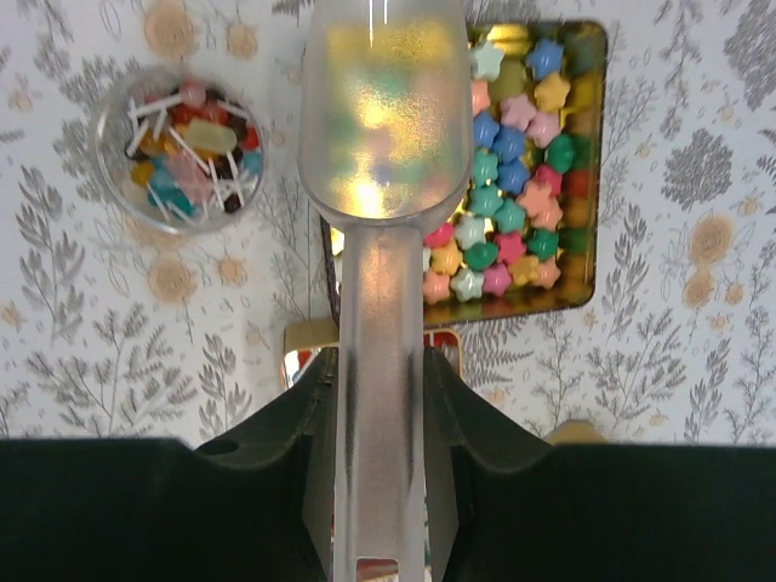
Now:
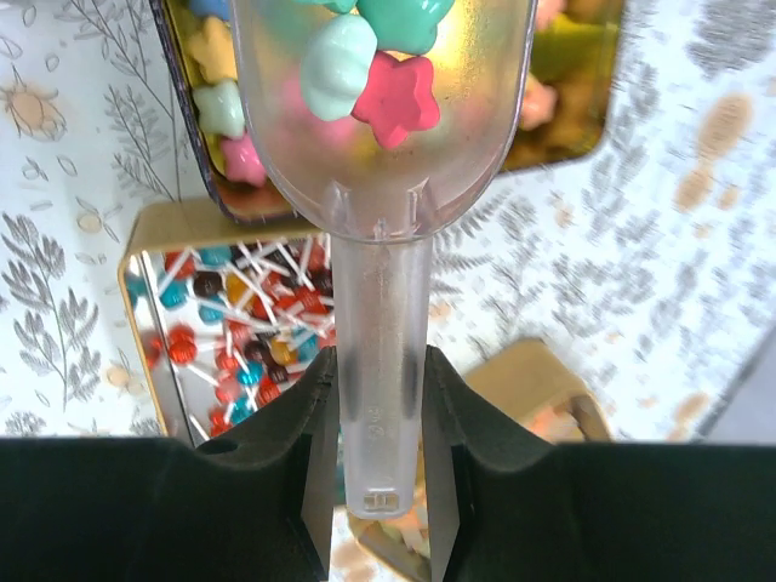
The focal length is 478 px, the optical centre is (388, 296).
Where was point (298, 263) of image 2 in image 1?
hidden
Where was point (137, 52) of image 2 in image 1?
[291, 233]
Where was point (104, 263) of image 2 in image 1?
[259, 364]
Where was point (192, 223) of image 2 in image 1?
[321, 333]
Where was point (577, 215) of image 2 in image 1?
[599, 314]
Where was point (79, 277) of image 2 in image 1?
[242, 374]
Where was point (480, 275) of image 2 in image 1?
[526, 366]
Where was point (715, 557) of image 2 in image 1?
on the gripper
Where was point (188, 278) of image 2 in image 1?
hidden
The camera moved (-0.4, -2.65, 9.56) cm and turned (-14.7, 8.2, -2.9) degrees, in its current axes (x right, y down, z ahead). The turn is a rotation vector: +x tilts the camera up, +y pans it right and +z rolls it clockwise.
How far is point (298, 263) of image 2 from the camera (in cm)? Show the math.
Match in image 1: hidden, so can't triangulate
Estimated depth ≈ 23.7 cm
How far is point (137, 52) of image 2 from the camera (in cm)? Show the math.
Match in image 1: (291, 233)
Lens distortion: small
Corrected for the turn = (291, 233) rotated by (14.7, -8.2, 2.9) degrees = (214, 88)
Shift in x = 214 - 137 = 77 px
Pixels from centre = 214 - 388 = -174 px
Depth = (focal length · move right - pixels from centre · move ahead) / shift = (478 · (-0.4) - (-174) · 9.56) / 77 = (-191.2 - (-1663.44)) / 77 = 1472.24 / 77 = 19.1 cm
